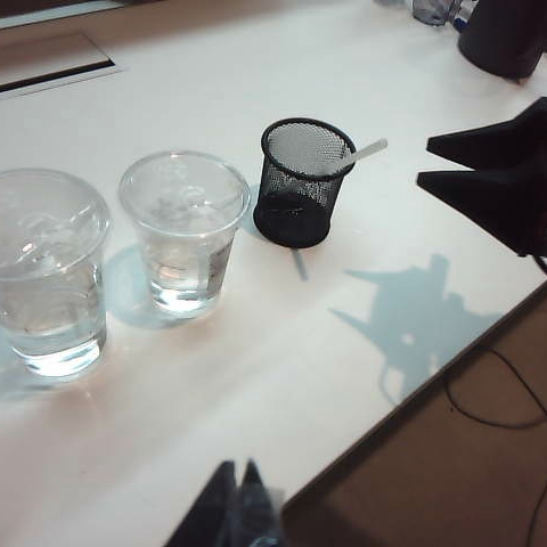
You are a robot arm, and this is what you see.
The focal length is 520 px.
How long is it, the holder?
About 128mm
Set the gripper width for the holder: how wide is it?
About 76mm
